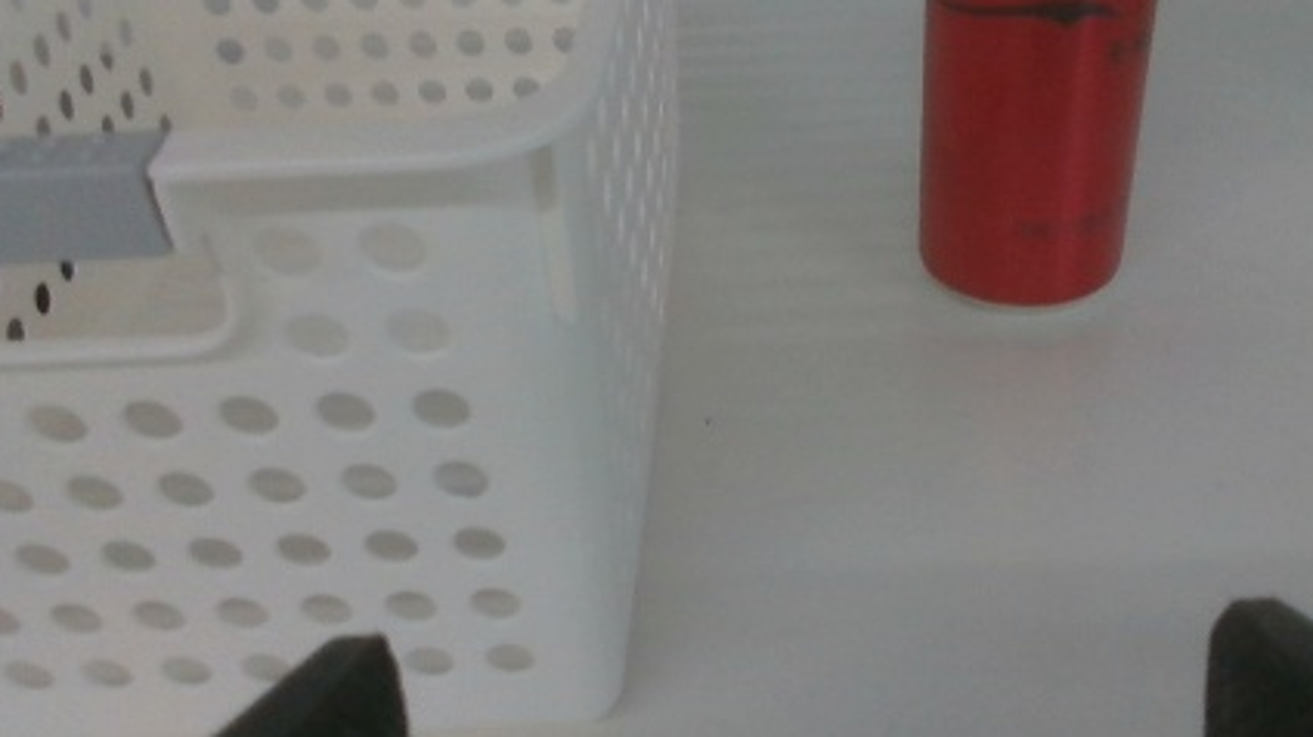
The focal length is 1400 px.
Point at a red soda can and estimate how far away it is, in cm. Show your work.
Position in the image: (1048, 51)
Edges: (923, 48), (1146, 55)
Size in the image = sqrt((1146 - 923)^2 + (55 - 48)^2) = 223 px
Real size: about 5.2 cm
Depth = focal length * real size / size in the image = 1400 * 5.2 / 223 = 32.6 cm
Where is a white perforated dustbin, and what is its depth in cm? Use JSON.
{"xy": [404, 422], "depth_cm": 22.0}
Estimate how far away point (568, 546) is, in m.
0.239
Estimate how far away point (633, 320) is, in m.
0.286
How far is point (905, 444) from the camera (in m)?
0.343
